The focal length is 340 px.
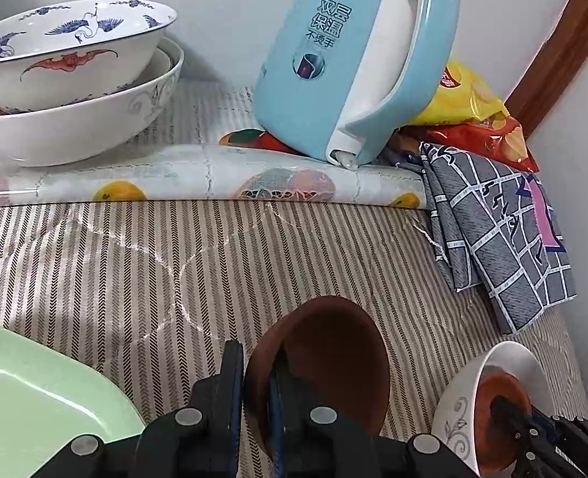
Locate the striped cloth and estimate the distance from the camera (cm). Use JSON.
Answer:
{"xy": [95, 268], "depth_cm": 18.2}

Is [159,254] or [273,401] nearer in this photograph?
[273,401]

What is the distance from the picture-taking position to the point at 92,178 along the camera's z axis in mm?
195

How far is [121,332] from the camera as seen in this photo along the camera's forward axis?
0.17 meters

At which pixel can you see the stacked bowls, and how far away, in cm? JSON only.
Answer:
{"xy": [67, 72], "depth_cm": 14.7}

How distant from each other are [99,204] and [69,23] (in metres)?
0.20

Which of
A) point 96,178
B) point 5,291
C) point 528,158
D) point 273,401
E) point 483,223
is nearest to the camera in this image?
point 273,401

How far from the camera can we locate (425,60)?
184 mm

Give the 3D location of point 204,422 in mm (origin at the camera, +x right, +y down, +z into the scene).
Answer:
(-21, 44, 70)

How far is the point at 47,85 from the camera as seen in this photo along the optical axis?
14.5 cm

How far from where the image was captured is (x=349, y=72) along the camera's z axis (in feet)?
0.79

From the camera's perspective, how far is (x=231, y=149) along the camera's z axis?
0.880 feet

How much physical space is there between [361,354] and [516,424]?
15.3 centimetres

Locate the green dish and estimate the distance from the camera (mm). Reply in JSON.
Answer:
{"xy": [1, 433], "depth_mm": 96}

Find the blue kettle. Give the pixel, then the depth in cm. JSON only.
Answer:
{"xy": [357, 50], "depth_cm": 22.9}

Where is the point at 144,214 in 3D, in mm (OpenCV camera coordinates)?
(-104, -18, 218)

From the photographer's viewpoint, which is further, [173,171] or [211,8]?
[211,8]

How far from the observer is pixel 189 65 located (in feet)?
1.11

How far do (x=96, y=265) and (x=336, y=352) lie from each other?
0.15 m

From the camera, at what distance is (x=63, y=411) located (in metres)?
0.11

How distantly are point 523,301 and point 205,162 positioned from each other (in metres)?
0.29

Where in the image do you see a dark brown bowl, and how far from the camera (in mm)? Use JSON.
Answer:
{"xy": [329, 366], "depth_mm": 134}
